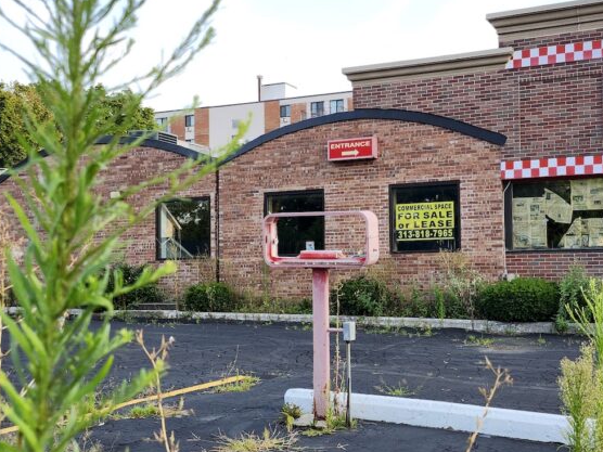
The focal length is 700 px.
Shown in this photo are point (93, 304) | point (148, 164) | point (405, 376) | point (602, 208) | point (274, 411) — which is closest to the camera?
point (93, 304)

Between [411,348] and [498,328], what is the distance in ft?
10.1

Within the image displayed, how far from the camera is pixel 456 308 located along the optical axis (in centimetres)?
1430

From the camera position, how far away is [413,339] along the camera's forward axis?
38.9ft

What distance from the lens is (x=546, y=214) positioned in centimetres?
1502

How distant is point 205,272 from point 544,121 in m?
8.91

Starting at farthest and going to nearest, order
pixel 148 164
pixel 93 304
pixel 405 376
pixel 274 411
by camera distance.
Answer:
pixel 148 164, pixel 405 376, pixel 274 411, pixel 93 304

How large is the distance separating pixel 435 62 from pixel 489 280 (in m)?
5.52

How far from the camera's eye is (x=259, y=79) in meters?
67.4

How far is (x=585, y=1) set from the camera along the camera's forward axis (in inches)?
608

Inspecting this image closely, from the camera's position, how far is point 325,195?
16.8 m

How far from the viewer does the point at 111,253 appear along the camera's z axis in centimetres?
93

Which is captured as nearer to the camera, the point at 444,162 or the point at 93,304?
the point at 93,304

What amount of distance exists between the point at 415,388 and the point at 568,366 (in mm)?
4001

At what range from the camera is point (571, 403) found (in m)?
2.86

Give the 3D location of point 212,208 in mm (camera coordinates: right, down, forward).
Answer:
(-2284, -441, 18171)

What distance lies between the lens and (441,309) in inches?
548

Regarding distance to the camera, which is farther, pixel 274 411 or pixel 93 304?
pixel 274 411

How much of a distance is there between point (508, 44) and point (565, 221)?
14.9 ft

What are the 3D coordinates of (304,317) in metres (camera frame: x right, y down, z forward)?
(0.07, 1.96, 14.98)

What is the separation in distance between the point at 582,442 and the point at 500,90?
556 inches

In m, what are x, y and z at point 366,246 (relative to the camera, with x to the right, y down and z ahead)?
(0.49, 0.16, 5.21)

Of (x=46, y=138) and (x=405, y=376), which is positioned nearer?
(x=46, y=138)
